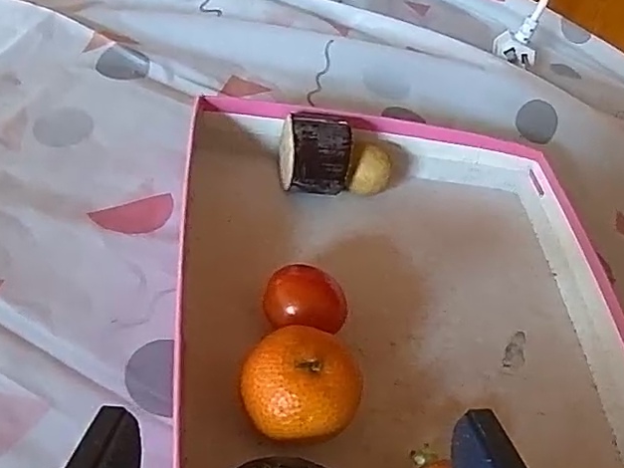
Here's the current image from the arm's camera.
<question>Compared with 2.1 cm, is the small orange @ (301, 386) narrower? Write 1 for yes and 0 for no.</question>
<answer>0</answer>
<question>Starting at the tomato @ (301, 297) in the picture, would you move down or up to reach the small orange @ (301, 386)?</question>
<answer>down</answer>
